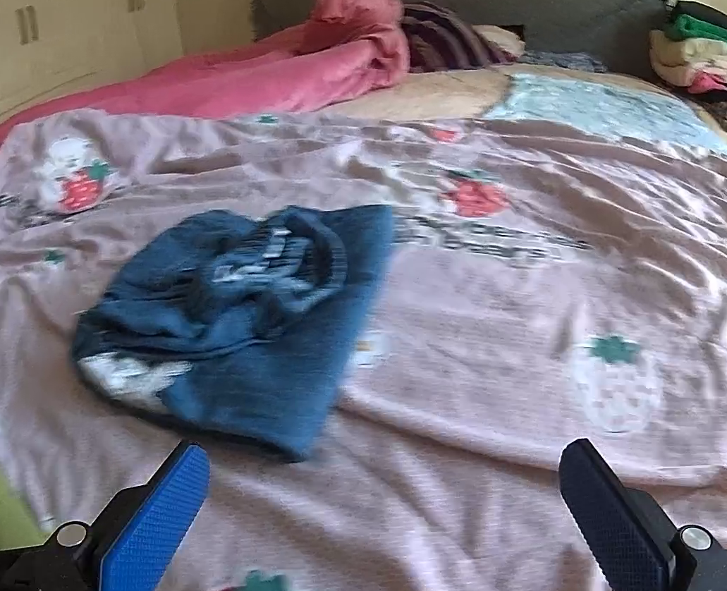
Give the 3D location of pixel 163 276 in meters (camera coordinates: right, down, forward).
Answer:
(-0.133, -0.014, 0.267)

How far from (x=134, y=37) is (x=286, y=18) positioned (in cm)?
104.6

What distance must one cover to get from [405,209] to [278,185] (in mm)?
159

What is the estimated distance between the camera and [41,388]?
0.903 ft

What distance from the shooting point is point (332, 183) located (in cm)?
48.2

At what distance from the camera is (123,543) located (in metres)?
0.06

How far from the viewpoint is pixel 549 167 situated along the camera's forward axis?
1.510ft

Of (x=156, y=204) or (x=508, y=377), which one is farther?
(x=156, y=204)

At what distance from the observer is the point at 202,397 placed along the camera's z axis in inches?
9.01

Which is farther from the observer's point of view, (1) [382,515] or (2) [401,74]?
(2) [401,74]

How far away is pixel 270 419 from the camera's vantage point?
209mm

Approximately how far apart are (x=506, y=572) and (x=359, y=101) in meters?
1.01

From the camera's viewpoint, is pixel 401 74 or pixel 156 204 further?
pixel 401 74

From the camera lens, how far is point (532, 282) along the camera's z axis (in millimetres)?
316

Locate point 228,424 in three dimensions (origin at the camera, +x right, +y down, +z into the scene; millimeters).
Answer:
(-69, 65, 208)

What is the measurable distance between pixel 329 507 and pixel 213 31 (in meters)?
3.02

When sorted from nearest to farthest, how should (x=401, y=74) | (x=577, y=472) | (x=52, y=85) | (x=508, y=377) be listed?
(x=577, y=472), (x=508, y=377), (x=401, y=74), (x=52, y=85)

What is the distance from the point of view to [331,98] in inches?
37.46

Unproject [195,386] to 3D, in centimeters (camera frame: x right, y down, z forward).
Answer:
(-9.8, 5.2, 23.6)

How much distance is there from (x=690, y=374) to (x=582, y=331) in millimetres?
81

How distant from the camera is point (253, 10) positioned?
2.09 m

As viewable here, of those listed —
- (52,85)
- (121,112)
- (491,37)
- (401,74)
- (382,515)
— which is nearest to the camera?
(382,515)

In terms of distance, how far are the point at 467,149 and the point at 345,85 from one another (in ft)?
1.92
